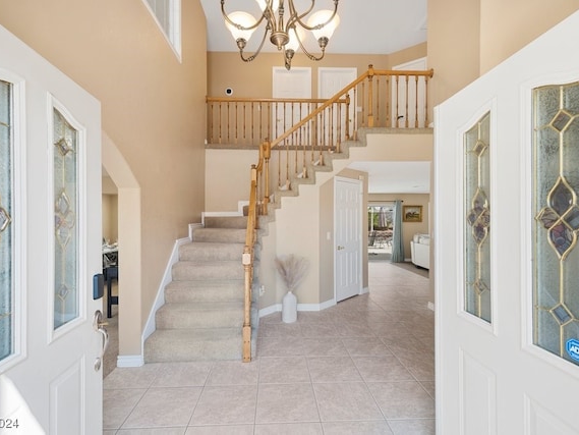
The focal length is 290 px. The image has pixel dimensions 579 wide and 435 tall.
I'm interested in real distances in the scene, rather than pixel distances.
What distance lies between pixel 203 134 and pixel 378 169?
3188 millimetres

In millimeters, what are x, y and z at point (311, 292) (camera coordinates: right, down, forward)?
(348, 1183, 4571)

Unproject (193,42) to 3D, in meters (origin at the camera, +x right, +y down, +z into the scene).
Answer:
(-1.45, -2.64, 4.37)

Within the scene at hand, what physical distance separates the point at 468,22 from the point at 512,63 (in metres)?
3.40

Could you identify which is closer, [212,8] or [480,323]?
[480,323]

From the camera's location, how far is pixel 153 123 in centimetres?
298

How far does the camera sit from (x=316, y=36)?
224 centimetres

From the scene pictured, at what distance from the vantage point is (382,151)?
14.2ft

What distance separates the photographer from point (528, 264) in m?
1.10

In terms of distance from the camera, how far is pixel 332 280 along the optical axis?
490 cm

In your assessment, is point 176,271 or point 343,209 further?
point 343,209

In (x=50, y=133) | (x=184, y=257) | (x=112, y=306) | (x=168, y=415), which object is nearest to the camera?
(x=50, y=133)

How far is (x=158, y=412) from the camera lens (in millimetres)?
2163

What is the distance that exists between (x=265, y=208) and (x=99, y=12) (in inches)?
113

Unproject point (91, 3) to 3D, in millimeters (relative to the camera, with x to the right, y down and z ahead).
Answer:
(-1360, -1463, 1973)

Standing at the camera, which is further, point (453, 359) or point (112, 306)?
point (112, 306)

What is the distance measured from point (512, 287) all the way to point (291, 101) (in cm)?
488

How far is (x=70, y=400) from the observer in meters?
1.22

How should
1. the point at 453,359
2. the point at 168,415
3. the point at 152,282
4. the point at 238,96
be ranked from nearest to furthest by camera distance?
the point at 453,359
the point at 168,415
the point at 152,282
the point at 238,96

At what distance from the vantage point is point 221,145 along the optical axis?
205 inches

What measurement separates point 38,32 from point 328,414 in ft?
9.82

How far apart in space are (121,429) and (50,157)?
6.30 feet

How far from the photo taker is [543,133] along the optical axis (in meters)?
1.06
